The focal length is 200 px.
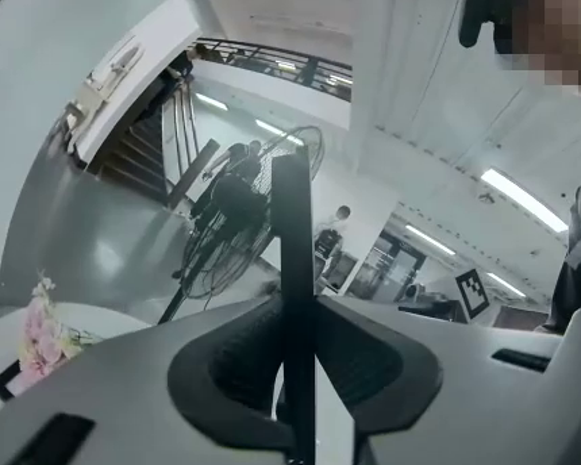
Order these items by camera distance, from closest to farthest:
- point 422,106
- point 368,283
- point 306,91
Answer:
point 422,106 → point 306,91 → point 368,283

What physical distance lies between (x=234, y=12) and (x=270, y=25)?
3.923ft

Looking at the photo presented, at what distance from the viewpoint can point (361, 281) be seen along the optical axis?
508.1 centimetres

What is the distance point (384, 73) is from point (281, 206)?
7.699ft

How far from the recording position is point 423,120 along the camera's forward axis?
1.814 meters

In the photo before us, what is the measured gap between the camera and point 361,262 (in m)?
3.343

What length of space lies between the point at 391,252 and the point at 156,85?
5770 millimetres

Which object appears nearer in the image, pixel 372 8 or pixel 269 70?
pixel 372 8

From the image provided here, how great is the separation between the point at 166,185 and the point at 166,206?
35.9cm

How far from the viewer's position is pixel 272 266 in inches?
148.48

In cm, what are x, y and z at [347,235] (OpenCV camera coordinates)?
(98.8, 7.4, 346.7)

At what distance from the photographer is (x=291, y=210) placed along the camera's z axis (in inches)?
4.24

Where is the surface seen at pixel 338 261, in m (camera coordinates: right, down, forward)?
(0.791, 0.496, 3.377)

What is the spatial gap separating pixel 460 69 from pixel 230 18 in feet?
21.612

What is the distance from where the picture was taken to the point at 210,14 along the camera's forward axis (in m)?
3.518

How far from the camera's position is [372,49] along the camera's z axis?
47.59 inches

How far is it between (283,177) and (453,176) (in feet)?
10.470

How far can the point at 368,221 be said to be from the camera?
11.297 feet

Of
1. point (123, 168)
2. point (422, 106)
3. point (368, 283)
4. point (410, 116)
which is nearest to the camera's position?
point (422, 106)

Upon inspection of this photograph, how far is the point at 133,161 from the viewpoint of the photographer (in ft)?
7.868

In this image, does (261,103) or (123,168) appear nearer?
(123,168)

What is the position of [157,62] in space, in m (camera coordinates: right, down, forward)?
(-1.499, -1.772, 1.509)

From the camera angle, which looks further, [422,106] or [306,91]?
[306,91]
